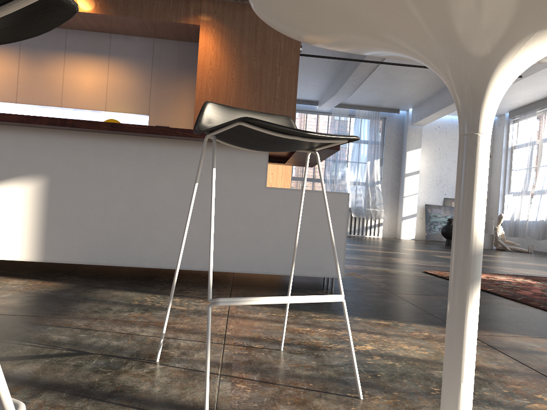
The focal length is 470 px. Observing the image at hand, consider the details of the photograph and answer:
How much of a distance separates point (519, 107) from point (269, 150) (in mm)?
13820

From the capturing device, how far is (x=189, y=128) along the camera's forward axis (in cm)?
554

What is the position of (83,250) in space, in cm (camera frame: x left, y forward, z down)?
(128, 287, 21)

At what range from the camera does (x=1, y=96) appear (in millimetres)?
5312

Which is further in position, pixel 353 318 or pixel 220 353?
pixel 353 318

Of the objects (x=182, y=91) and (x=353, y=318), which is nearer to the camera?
(x=353, y=318)

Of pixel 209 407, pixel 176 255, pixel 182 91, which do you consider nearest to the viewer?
pixel 209 407

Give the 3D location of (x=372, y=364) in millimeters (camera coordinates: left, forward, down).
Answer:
(-269, 1617, 510)

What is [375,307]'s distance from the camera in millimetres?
2697

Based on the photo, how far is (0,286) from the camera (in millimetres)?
2552

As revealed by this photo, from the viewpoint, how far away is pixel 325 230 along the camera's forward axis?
9.94ft

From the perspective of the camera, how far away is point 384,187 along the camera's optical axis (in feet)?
48.5

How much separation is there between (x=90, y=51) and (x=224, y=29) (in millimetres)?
1640

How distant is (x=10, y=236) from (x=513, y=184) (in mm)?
13297

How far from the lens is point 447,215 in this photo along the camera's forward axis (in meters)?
14.9

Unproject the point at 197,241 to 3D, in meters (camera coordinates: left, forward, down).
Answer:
(0.59, 2.94, 0.16)

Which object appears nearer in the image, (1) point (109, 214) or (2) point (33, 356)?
(2) point (33, 356)

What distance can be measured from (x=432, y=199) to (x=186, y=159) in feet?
42.8

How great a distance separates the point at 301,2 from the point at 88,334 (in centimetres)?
144

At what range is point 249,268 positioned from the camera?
2976mm

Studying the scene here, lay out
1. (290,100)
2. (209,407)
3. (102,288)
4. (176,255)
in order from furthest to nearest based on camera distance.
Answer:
(290,100) > (176,255) > (102,288) > (209,407)

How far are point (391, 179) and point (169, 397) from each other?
14107 mm

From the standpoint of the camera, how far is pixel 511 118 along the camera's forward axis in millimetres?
13911
